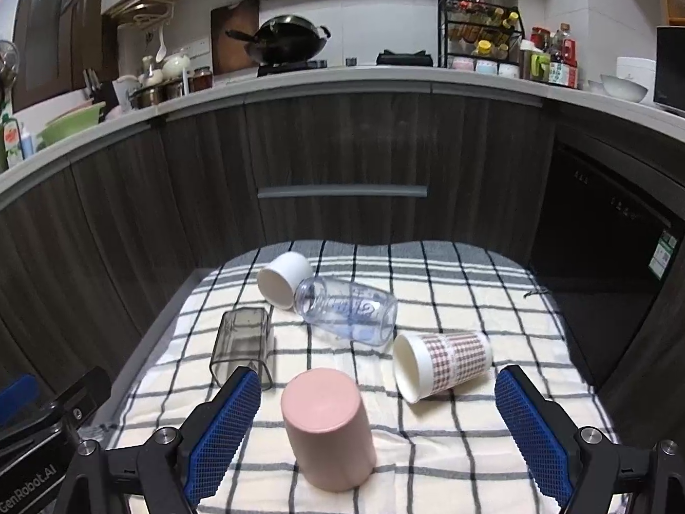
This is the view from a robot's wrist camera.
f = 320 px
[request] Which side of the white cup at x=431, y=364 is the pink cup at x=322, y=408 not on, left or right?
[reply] Right.
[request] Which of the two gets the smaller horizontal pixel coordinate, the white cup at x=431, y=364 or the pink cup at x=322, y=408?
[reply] The pink cup.
